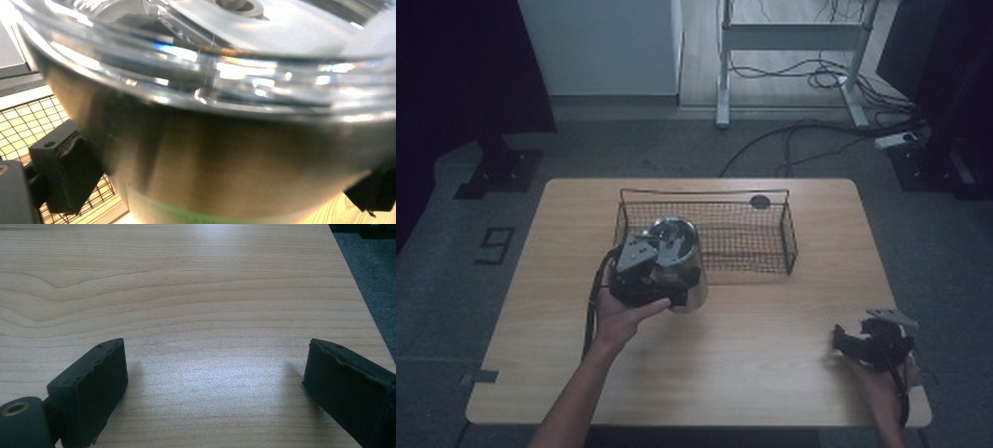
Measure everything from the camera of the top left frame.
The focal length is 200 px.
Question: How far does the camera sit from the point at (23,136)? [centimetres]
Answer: 31.1

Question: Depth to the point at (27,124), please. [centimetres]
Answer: 32.8

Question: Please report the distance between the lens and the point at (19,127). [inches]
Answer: 12.7

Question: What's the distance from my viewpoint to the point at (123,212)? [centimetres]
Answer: 24.3

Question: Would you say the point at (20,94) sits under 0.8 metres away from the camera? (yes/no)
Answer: Yes.

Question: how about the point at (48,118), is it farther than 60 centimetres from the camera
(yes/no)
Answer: No.

